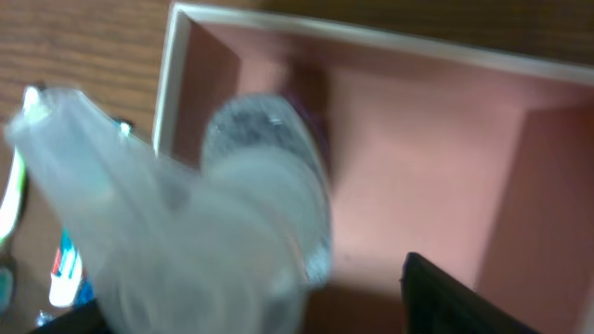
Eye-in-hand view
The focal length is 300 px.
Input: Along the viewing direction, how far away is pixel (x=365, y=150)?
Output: 204 millimetres
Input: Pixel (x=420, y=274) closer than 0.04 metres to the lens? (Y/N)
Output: N
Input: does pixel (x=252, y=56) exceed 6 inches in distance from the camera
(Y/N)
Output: Y
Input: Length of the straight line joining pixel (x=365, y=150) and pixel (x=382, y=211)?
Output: 43 millimetres
